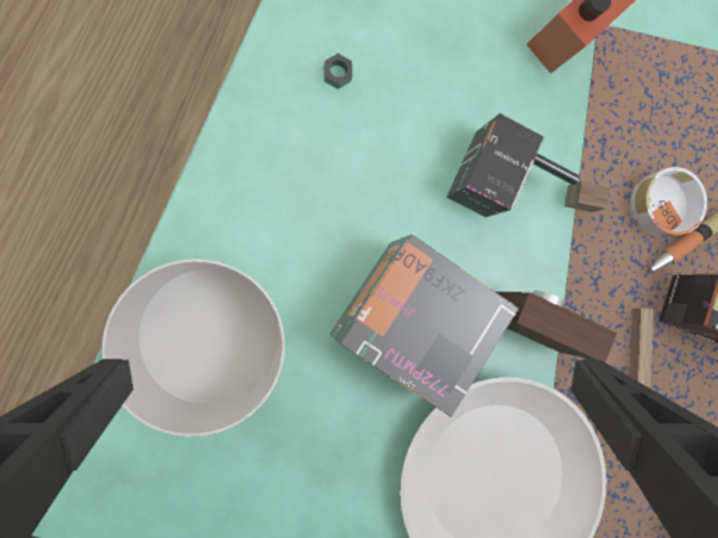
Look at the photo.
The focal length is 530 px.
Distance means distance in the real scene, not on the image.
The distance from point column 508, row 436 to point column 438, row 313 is 6.9 inches.
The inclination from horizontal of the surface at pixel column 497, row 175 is 0 degrees.
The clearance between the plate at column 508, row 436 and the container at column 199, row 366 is 5.5 inches.
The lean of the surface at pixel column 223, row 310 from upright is 90 degrees.
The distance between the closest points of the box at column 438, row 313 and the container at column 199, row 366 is 1.7 inches.
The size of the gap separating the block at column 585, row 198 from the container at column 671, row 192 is 1.5 inches.
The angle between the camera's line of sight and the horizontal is 81 degrees.
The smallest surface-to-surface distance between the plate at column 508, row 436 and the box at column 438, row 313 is 0.3 inches.
